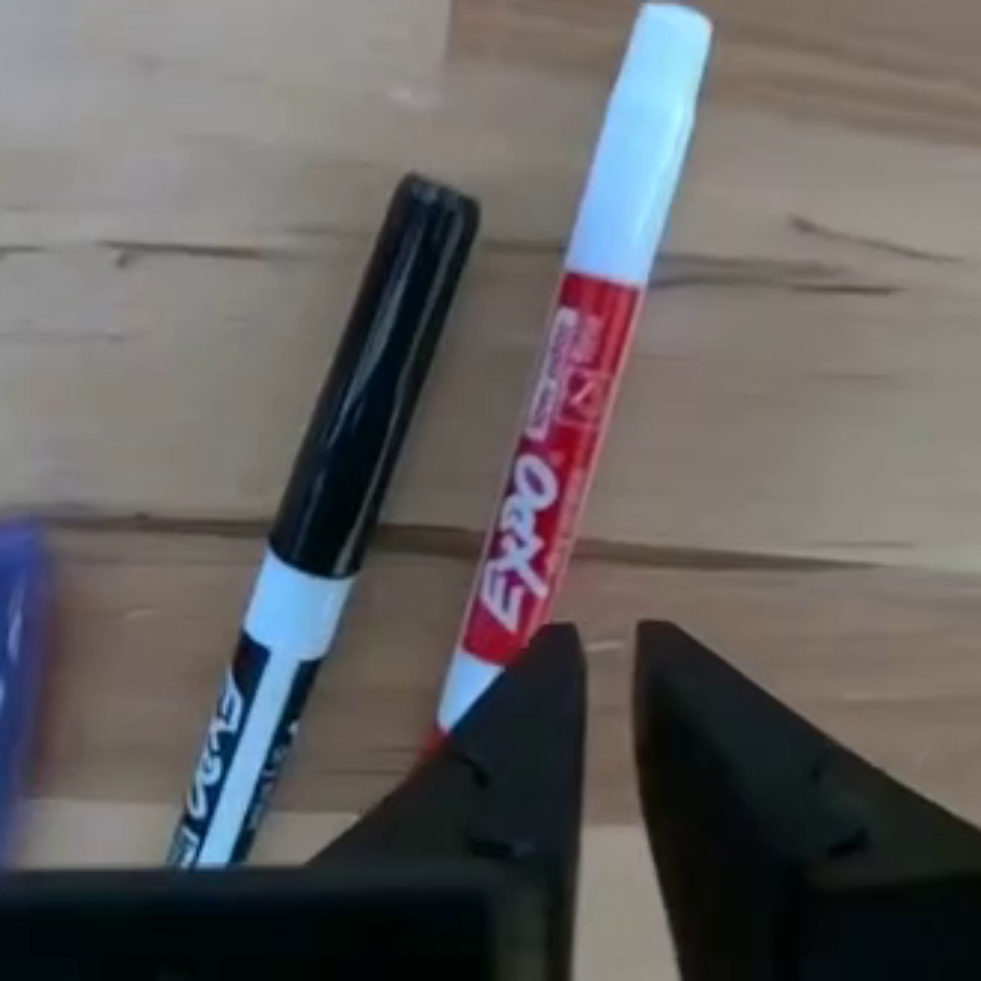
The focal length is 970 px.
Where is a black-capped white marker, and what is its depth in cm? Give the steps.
Location: (390, 340)
Opposite edges: (276, 514), (363, 544)
Apparent span = √((363 − 276)² + (544 − 514)²) = 92 px
True span ≈ 1.1 cm
Depth = focal length × true span / apparent span = 970 × 1.1 / 92 = 11.6 cm
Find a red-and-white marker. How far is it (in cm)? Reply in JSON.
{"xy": [667, 52], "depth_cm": 10.6}
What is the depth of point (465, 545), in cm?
12.7
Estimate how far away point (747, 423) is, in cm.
12.7
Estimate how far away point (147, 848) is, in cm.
13.4
